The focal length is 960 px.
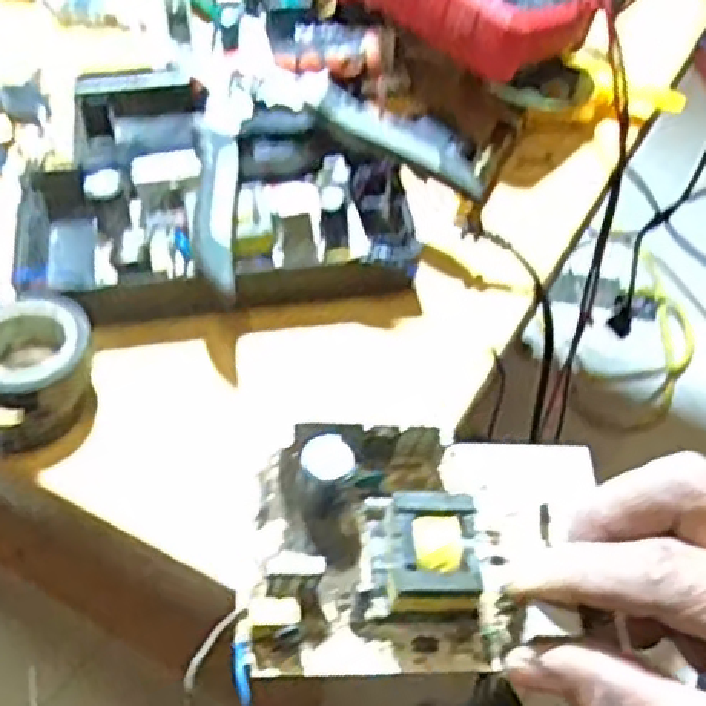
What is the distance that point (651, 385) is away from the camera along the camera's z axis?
111.5 centimetres

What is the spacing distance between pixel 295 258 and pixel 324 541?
0.549ft

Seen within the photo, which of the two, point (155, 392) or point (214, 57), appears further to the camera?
point (214, 57)

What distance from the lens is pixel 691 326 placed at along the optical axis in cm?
116.9

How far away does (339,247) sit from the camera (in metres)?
0.448

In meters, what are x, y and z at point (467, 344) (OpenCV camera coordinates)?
(0.053, -0.004, 0.439)

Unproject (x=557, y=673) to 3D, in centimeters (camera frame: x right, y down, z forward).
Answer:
(6.0, 9.4, 27.8)

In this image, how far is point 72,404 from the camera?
399 millimetres

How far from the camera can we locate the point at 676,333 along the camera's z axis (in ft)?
3.762

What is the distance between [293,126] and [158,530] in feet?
0.691

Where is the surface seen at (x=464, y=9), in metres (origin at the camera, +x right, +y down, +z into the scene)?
(0.056, -0.172, 0.478)

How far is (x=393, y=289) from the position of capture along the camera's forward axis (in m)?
0.458

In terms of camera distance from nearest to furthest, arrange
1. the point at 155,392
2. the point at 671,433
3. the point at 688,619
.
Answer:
1. the point at 688,619
2. the point at 155,392
3. the point at 671,433

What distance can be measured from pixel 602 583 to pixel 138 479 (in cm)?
20.3

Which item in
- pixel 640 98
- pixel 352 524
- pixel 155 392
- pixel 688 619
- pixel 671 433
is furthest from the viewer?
pixel 671 433

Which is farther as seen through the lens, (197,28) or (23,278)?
(197,28)

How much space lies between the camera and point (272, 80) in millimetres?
476

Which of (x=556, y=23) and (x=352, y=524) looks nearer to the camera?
(x=352, y=524)

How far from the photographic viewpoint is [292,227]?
1.457ft

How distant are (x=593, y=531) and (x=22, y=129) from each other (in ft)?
1.260

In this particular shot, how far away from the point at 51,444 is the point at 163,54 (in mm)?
270

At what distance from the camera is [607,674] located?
0.892 feet

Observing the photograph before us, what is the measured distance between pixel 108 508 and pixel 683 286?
953 millimetres
